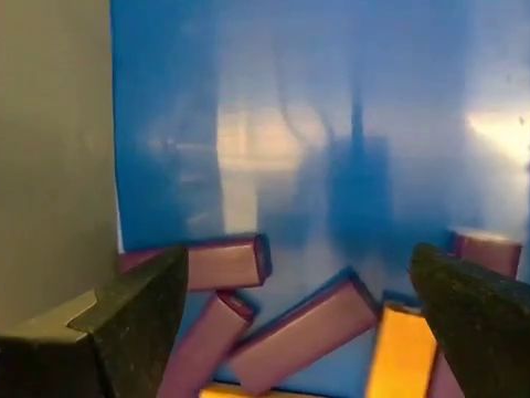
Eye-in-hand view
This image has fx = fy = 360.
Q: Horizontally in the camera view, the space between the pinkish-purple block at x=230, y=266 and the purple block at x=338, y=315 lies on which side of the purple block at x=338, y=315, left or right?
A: left
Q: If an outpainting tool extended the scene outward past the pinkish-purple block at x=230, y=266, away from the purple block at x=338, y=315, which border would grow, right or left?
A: left
